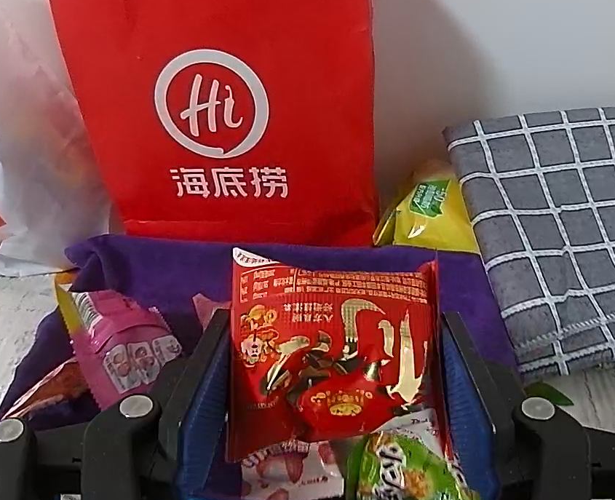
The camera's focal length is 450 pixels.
Figure out whether the folded grey checked cloth at <611, 221> or the red foil snack packet at <332, 353> is nearer the camera. Answer: Of the folded grey checked cloth at <611, 221> and the red foil snack packet at <332, 353>, the one nearer the lens is the red foil snack packet.
Figure out whether the pink packet at <121, 353> or the purple cloth at <154, 258> is nearer the camera. Answer: Of the pink packet at <121, 353> and the purple cloth at <154, 258>, the one nearer the lens is the pink packet.
Figure out whether the yellow packet at <426, 213> or the green packet at <413, 475> is nearer the camera. Answer: Of the yellow packet at <426, 213> and the green packet at <413, 475>, the one nearer the lens is the green packet.
